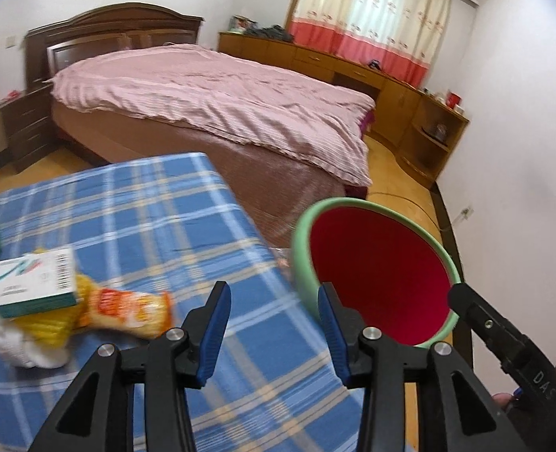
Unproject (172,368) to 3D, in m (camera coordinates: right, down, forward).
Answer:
(-0.032, 0.043, 0.060)

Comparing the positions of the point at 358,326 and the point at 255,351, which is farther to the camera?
the point at 255,351

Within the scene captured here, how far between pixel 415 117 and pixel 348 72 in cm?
95.3

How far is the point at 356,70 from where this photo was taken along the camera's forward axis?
2.30m

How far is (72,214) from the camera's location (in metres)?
0.24

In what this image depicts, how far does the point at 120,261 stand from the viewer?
217 mm

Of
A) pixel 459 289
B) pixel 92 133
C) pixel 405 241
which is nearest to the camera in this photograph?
pixel 459 289

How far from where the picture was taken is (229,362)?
178 mm

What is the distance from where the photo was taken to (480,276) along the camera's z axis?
2.918 feet

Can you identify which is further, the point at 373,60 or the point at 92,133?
the point at 373,60

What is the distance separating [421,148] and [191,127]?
220.7 centimetres

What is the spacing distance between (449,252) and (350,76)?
7.249ft

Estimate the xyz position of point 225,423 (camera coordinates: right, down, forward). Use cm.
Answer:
(-4.0, 15.1, 13.8)

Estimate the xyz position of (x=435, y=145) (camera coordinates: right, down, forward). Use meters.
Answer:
(1.511, -0.770, 1.891)

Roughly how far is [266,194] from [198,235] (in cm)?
47.7

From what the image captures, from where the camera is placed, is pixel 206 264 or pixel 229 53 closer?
pixel 206 264

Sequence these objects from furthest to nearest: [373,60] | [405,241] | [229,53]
1. [229,53]
2. [373,60]
3. [405,241]

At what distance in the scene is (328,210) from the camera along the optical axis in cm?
33.0

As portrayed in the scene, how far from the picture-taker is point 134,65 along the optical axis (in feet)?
4.03

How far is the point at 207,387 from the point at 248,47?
3440 millimetres

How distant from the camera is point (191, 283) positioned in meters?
0.22

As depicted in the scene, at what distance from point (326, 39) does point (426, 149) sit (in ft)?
5.93

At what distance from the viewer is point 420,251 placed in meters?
0.34
